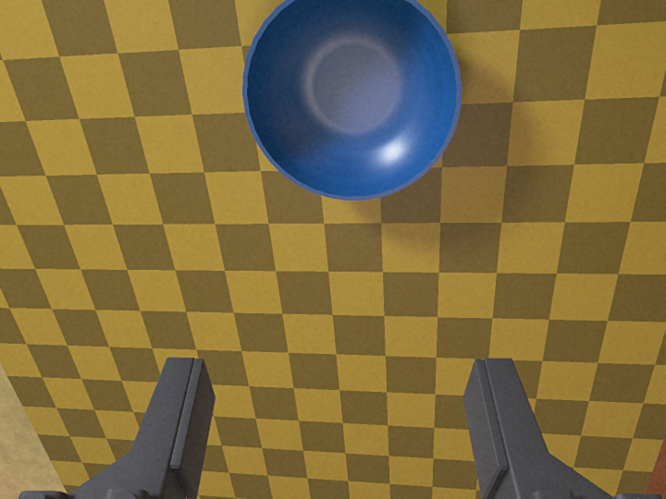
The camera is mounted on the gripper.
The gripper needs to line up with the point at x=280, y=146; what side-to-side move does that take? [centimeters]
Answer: 3.9 cm left.
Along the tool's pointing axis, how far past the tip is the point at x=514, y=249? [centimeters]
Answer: 22.7 cm.
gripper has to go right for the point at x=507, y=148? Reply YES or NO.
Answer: YES.
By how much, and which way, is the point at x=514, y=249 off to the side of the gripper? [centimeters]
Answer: 13.5 cm right.
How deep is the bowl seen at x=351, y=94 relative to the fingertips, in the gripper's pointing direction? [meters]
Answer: 0.265 m.
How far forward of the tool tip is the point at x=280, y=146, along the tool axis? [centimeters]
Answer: 24.3 cm.
